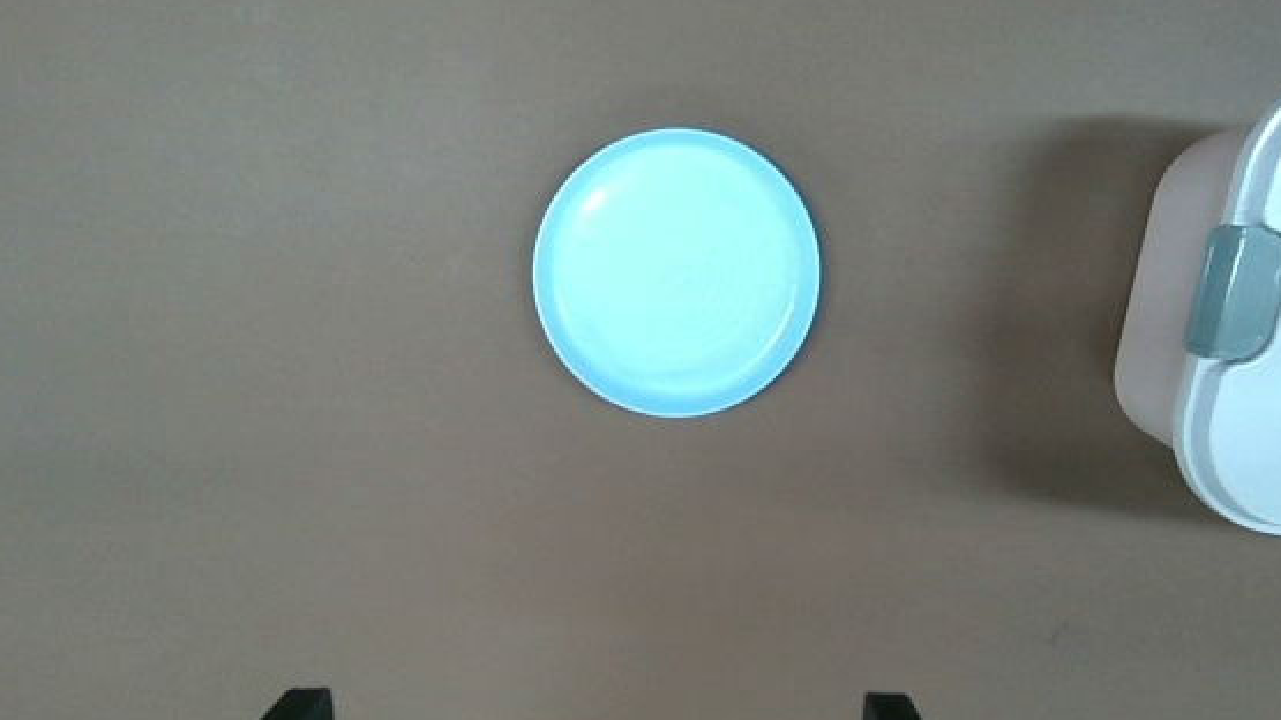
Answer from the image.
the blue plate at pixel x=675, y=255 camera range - 58.5 centimeters.
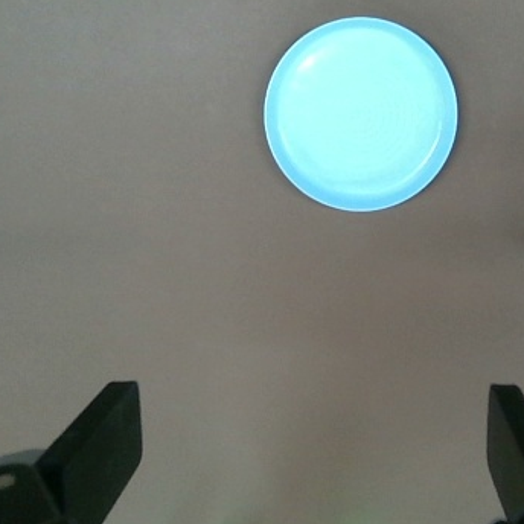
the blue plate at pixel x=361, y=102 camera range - 57.3 centimeters.
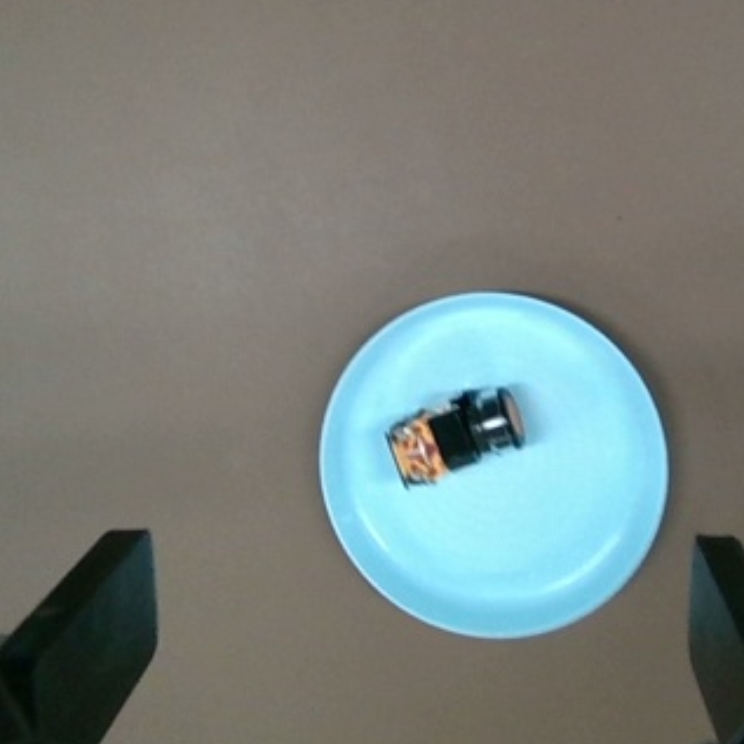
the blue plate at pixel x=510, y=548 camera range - 49.5 centimeters.
